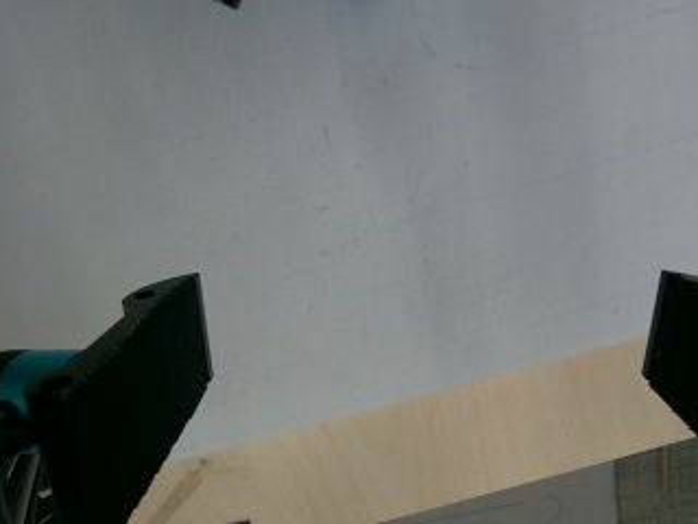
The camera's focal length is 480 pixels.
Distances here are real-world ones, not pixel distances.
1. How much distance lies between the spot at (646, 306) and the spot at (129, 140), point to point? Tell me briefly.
Just about 33.5 cm.
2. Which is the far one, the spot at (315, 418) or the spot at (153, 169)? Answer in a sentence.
The spot at (315, 418) is farther.
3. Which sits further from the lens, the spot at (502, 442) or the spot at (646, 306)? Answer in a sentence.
The spot at (502, 442) sits farther back.
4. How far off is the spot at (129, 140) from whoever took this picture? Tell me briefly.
Around 27.1 cm.
